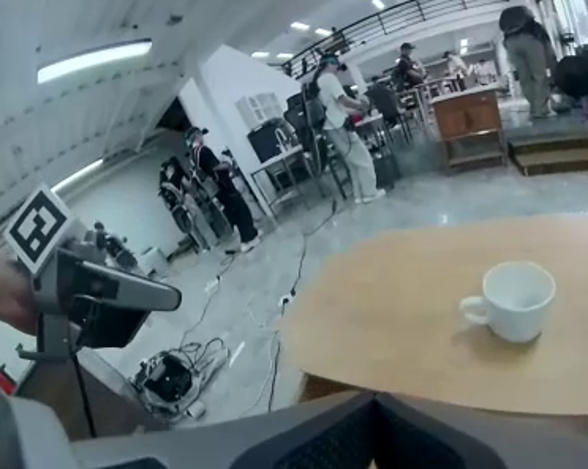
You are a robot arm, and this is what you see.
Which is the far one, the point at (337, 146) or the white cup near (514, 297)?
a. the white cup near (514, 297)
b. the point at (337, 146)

b

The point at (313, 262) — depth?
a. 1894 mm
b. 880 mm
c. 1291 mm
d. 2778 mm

a

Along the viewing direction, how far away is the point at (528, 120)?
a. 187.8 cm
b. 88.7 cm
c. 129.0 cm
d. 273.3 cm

a

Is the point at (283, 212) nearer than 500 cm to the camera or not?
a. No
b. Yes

b

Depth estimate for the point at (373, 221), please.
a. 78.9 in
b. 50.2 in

a

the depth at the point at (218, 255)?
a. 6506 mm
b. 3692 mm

b

